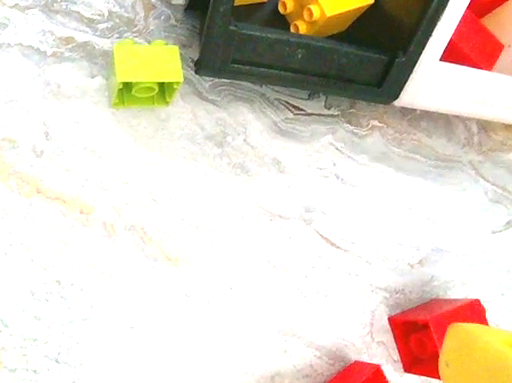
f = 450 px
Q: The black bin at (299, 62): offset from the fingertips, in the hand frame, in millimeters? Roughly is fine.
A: right 42mm, up 28mm and forward 168mm
